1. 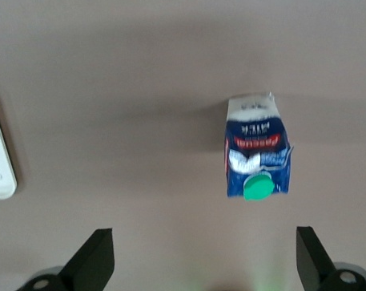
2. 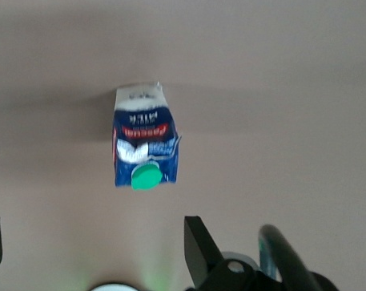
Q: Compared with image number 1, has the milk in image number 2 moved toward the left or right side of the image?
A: Left.
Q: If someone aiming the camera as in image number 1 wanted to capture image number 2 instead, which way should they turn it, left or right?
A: Right.
